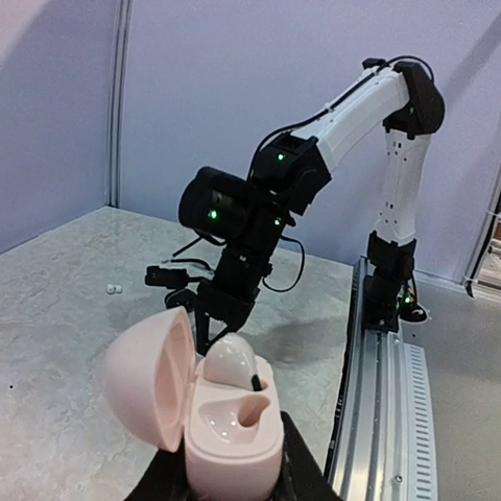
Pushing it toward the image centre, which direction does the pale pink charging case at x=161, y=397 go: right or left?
right

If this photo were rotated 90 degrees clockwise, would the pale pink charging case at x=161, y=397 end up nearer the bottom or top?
top

